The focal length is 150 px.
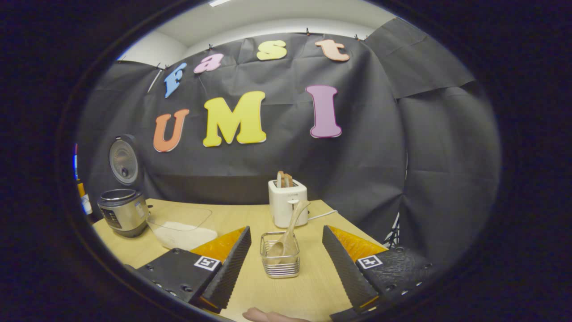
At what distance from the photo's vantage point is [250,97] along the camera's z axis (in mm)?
647

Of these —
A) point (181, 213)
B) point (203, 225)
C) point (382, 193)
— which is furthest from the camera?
point (382, 193)

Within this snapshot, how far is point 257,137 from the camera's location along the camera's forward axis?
67.3 centimetres

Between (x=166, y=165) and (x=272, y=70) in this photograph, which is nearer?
(x=272, y=70)

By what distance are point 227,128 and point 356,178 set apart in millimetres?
715

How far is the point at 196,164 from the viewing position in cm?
69.9

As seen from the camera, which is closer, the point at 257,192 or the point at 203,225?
the point at 203,225

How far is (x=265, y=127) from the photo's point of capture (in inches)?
26.11

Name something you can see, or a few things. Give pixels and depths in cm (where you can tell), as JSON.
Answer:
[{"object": "rice cooker", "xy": [123, 210]}, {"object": "chopstick holder", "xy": [280, 261], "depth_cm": 22.6}]

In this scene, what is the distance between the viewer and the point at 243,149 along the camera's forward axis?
68.4 cm

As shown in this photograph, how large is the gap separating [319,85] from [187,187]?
3.101ft

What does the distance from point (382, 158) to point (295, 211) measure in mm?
585

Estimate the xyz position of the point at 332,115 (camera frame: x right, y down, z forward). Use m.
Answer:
(0.235, -0.316, 0.619)

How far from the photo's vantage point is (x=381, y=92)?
0.552 m

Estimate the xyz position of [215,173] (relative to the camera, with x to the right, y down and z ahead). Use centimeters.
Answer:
(-34.4, -0.8, 70.1)

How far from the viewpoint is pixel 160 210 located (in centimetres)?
56.5

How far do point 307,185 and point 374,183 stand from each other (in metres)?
0.356

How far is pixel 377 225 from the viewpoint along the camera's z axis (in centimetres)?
64.1
